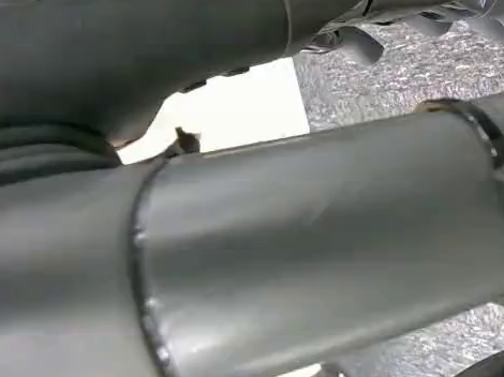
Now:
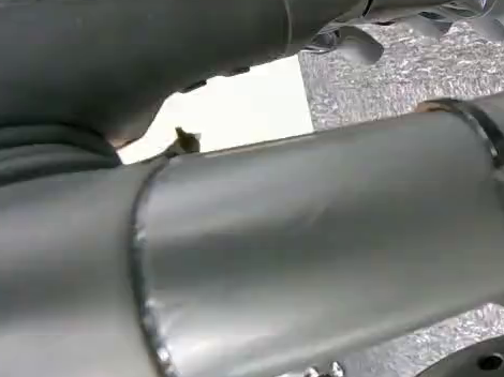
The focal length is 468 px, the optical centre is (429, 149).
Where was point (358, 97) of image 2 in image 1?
[356, 106]
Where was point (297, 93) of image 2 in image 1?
[295, 104]
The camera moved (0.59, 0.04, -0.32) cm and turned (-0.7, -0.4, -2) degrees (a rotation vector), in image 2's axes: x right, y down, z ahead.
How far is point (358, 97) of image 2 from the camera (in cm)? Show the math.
Match in image 1: (356, 106)
Lens distortion: small
With the camera's turn undone = (356, 106) rotated by (0.7, 0.4, 2) degrees = (361, 98)
Parallax in x = 361 - 358 = 3 px, too small to triangulate
Depth by eye ≈ 91.0 cm
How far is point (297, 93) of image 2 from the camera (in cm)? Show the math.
Match in image 1: (295, 104)
Lens distortion: small
With the camera's turn undone = (295, 104) rotated by (0.7, 0.4, 2) degrees = (300, 94)
Parallax in x = 300 - 297 = 3 px, too small to triangulate
Depth by eye ≈ 102.4 cm
